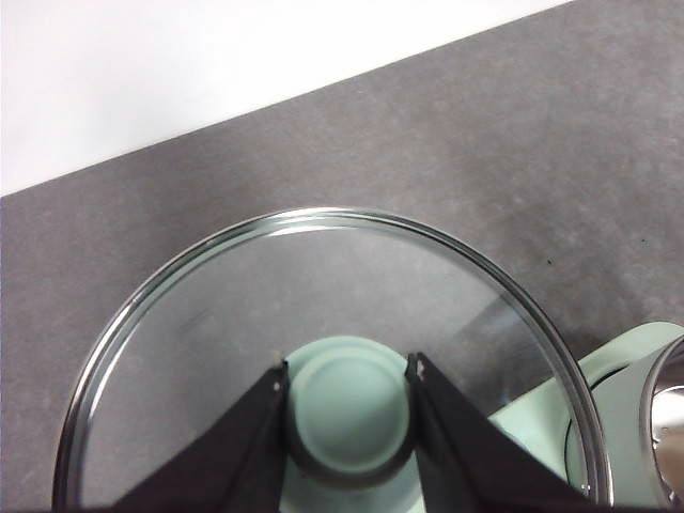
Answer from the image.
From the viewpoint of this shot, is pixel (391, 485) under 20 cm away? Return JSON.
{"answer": true}
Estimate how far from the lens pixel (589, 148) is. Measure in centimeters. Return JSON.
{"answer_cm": 52.5}
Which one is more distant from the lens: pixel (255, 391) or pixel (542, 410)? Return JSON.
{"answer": "pixel (542, 410)"}
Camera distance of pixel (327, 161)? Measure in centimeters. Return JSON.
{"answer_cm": 49.4}
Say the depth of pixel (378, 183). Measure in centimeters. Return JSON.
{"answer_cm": 48.7}
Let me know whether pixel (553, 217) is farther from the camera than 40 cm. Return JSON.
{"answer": true}
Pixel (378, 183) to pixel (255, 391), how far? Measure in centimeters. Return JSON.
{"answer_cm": 40.2}
